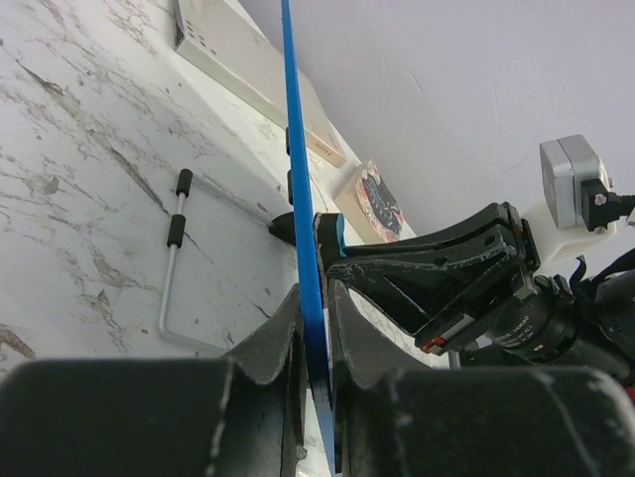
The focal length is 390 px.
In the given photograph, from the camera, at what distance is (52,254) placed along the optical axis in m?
0.211

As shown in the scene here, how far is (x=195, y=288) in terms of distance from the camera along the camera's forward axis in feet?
0.918

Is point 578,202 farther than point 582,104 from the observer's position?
No

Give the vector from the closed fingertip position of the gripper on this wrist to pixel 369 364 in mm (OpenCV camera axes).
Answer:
(11, 7, -71)

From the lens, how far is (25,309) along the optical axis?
0.617 ft

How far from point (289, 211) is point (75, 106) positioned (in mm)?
228

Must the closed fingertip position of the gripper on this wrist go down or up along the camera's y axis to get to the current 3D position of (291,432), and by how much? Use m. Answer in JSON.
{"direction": "down", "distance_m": 0.026}

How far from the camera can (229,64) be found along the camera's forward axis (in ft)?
1.556

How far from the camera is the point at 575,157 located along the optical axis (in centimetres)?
20.6

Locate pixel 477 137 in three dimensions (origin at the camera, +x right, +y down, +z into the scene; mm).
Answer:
(306, -201, 765)

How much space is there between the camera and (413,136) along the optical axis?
786mm

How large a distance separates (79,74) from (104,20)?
0.316ft

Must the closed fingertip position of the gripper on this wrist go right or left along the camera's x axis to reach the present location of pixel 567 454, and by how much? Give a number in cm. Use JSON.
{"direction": "right", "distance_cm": 2.1}

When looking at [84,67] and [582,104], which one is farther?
[582,104]

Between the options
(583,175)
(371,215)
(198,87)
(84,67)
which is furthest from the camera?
(371,215)

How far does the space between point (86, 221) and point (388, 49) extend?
64.8cm

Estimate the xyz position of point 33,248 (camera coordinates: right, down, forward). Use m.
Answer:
(-0.154, 0.005, 0.205)

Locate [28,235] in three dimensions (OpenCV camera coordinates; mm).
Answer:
(-158, -2, 206)

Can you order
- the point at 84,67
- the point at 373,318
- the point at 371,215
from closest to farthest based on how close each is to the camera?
the point at 84,67 → the point at 373,318 → the point at 371,215

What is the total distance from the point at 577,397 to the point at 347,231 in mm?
521

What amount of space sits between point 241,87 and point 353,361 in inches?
18.44

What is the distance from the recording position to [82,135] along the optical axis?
26.7 cm

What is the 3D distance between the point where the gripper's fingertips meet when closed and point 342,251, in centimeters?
13.7

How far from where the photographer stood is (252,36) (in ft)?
2.043

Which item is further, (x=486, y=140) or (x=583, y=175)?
(x=486, y=140)

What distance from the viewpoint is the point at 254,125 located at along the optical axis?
484mm

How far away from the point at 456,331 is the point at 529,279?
0.059 m
